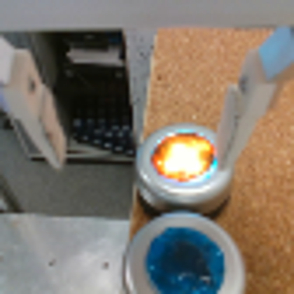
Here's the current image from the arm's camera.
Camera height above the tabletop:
9 inches
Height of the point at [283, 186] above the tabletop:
0 inches
